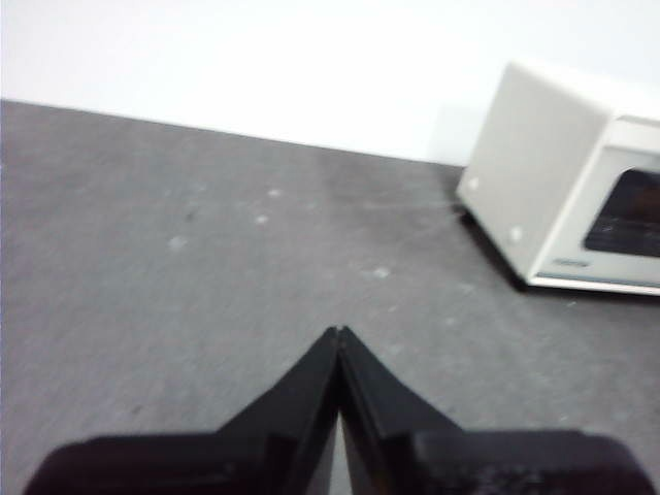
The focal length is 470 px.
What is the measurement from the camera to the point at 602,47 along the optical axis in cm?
74.8

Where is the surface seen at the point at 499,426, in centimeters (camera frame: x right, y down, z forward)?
(11.8, 13.1, 34.5)

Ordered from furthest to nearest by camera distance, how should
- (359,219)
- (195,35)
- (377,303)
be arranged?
(195,35) > (359,219) > (377,303)

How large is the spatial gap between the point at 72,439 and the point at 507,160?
0.475 metres

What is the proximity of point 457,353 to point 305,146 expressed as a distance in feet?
1.515

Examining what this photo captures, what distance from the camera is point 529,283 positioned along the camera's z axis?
526 mm

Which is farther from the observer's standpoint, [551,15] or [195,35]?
[551,15]

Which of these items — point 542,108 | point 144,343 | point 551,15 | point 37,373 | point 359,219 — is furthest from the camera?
point 551,15

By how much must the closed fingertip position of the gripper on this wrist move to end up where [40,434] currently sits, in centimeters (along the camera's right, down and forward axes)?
(-17.3, 7.8, 14.8)

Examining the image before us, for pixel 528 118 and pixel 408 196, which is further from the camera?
pixel 408 196

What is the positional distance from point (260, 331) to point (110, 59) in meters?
0.509

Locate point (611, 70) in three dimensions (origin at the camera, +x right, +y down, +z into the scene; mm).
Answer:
(448, -292, 772)

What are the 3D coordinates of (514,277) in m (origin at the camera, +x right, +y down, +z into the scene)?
(0.199, 0.034, 0.532)

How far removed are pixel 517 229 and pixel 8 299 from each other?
0.463 meters

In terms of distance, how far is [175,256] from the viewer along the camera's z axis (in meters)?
0.441

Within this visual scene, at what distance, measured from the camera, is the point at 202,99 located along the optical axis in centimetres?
71.1

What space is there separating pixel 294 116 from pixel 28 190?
391mm

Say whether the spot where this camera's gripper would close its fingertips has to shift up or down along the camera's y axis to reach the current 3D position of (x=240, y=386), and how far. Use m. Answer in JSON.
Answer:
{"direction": "down", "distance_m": 0.067}

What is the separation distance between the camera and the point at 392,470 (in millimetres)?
63

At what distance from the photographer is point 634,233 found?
0.459 metres

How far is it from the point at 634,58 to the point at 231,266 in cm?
74.2

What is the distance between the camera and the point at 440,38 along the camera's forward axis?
2.329 feet

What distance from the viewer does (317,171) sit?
0.679 meters

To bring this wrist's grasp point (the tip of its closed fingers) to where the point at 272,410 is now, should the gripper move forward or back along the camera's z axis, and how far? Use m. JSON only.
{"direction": "back", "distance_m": 0.038}

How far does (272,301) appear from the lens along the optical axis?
1.357ft

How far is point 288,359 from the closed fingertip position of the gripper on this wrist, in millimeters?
246

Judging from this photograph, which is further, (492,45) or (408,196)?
(492,45)
